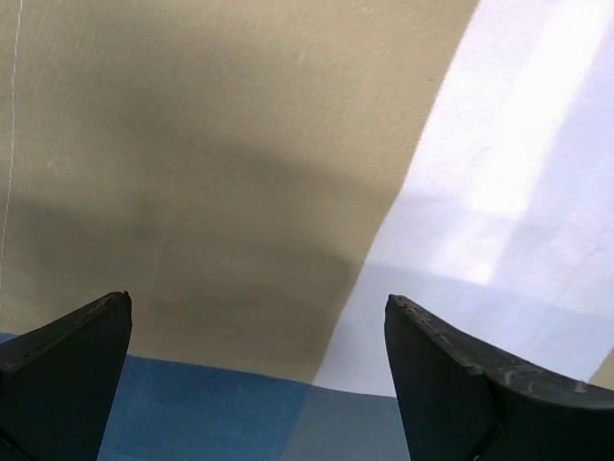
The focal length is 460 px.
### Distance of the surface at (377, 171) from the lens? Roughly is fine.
16 cm

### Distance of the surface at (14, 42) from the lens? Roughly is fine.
12 cm

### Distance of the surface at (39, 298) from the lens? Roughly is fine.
16 cm

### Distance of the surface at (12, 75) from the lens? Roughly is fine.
13 cm

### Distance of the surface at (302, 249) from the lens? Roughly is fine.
17 cm

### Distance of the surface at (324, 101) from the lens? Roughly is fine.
15 cm

